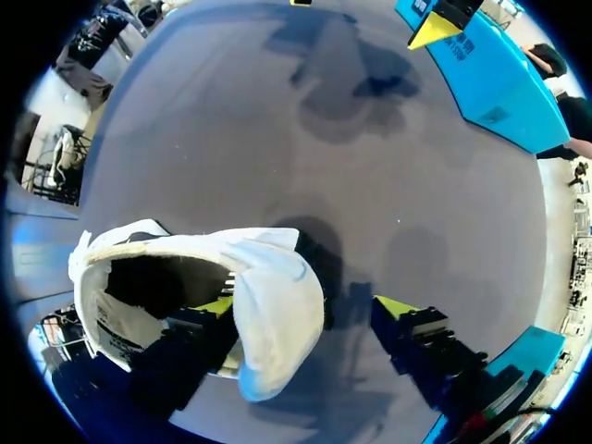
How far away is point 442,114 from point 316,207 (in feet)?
0.689

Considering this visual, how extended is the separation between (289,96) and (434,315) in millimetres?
216

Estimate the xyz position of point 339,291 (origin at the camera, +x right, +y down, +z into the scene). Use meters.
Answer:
(0.027, 0.057, 0.165)

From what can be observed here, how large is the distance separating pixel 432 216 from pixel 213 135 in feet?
0.781

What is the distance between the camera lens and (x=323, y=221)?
0.166m

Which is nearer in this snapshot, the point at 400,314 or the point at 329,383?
the point at 400,314

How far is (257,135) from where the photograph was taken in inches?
6.57

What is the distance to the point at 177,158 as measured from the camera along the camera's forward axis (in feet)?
0.536

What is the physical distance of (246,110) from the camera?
0.549 feet

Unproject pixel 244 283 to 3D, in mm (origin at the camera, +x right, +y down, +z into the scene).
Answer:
(-22, 19, 62)

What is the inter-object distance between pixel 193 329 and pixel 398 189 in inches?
7.39

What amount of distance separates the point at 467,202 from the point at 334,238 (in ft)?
0.555

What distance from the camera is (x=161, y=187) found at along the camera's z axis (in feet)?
0.531

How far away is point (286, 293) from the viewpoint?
7.1 centimetres

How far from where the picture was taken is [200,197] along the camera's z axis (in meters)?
0.163

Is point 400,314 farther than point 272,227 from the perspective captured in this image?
No

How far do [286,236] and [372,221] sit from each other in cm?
7.7

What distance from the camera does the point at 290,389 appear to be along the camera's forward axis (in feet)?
0.523

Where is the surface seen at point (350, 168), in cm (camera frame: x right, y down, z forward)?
(3.7, -5.3, 16.8)

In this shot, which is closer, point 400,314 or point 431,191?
point 400,314

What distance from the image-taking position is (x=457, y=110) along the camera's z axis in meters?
0.176
